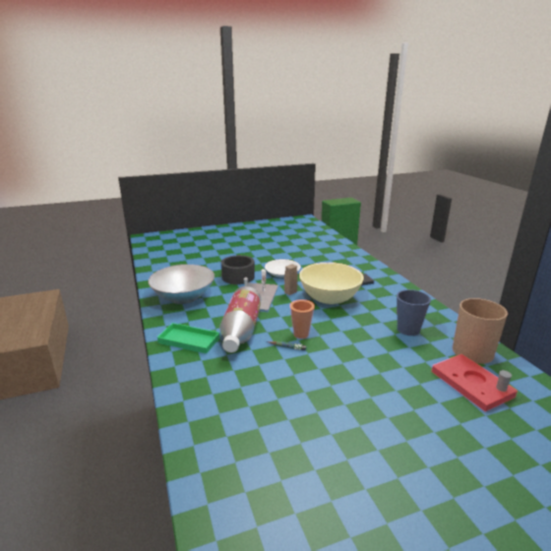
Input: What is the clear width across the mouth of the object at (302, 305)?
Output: ~0.04 m.
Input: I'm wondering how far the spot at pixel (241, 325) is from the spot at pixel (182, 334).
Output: ~0.15 m.
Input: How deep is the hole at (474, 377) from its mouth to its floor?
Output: ~0.01 m.
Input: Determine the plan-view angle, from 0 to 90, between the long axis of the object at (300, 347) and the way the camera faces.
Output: ~73°.
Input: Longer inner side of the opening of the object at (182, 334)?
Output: ~0.11 m.
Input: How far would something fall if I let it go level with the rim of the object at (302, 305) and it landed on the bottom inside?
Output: ~0.07 m.
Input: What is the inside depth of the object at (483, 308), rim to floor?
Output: ~0.09 m.
